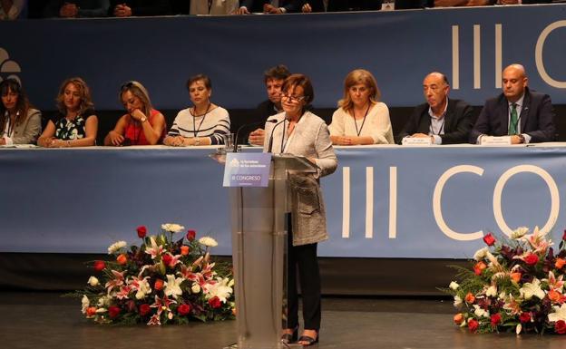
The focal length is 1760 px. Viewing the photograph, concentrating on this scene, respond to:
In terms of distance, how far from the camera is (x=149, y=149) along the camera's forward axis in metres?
12.0

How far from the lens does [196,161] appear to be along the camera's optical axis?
39.0 ft

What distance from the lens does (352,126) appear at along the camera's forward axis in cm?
1245

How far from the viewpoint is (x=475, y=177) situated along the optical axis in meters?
11.3

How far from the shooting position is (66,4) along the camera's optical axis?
50.7 ft

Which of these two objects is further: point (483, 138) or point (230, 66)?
point (230, 66)

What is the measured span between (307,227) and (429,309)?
7.87 ft

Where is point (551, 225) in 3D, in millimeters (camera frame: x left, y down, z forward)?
(-1696, 321, 11126)

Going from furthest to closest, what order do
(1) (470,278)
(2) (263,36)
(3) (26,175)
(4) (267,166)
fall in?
(2) (263,36) > (3) (26,175) > (1) (470,278) > (4) (267,166)

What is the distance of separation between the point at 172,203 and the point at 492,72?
3140 mm

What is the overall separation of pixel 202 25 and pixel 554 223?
14.8 ft

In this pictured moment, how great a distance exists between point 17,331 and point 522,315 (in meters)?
2.83

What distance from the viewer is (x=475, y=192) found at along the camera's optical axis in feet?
37.1

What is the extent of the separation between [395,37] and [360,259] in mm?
2946

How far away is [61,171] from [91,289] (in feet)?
2.93

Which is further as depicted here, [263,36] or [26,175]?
[263,36]

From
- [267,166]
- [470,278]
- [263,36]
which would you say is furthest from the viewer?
[263,36]

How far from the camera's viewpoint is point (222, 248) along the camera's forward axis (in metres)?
11.9

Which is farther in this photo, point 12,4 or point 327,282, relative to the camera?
point 12,4

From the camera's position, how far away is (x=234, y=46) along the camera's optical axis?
47.7ft

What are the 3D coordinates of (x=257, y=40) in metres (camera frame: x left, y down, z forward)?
(0.21, -1.10, 14.44)

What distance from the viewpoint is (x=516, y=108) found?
12549mm

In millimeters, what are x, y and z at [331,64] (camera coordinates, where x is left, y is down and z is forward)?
(-395, -894, 14317)
